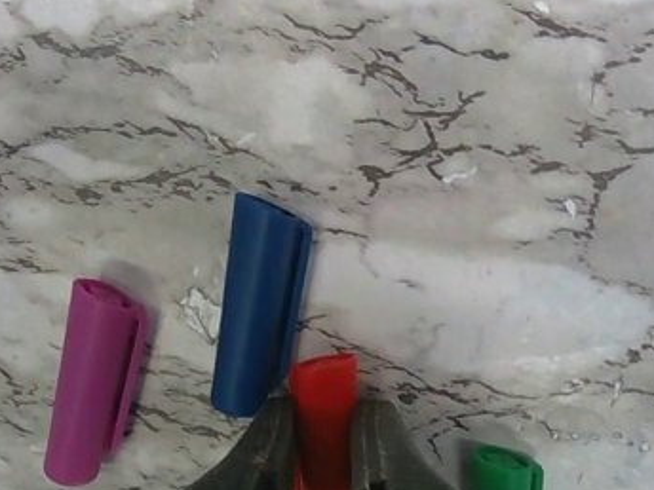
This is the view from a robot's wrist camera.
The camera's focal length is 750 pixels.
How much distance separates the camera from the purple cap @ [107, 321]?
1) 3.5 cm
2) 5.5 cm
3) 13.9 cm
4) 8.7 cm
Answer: 3)
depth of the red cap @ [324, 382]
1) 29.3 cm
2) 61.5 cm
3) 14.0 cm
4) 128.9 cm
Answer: 3)
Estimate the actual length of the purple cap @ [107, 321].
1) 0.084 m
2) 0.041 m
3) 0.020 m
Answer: 2)
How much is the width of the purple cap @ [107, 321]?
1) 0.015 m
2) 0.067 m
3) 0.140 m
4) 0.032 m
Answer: 1)
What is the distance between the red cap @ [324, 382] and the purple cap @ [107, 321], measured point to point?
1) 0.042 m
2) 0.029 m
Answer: 1)
